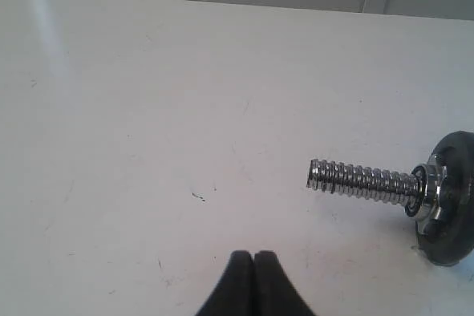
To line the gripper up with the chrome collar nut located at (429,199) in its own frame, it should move 10.8 centimeters to the right and 2.6 centimeters down.
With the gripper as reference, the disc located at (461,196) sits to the right.
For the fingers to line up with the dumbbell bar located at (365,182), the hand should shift 7.2 centimeters to the right.
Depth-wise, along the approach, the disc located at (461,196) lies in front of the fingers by 10.4 centimeters.
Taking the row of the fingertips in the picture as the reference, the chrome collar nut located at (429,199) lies above it.
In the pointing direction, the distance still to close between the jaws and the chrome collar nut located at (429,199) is 11.7 centimeters.
